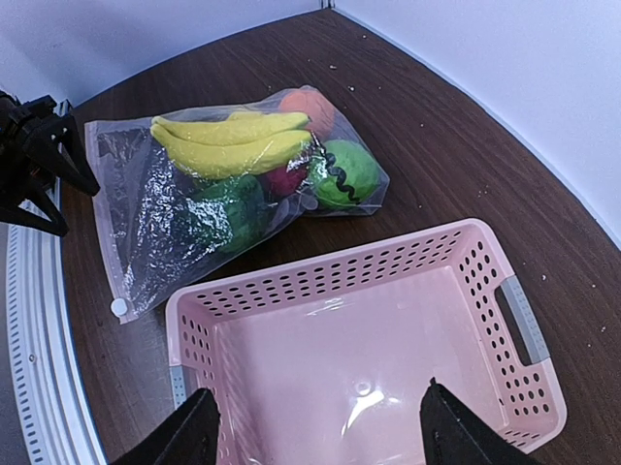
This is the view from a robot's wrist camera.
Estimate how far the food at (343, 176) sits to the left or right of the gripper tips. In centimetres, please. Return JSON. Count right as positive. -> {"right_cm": 2.6}
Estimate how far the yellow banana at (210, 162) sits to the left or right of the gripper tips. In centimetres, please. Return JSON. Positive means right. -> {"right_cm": -10.8}
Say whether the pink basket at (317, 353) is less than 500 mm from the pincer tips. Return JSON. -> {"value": true}
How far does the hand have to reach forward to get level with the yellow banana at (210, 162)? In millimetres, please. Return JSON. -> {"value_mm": 251}
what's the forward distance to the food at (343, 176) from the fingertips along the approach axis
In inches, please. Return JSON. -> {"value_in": 10.3}
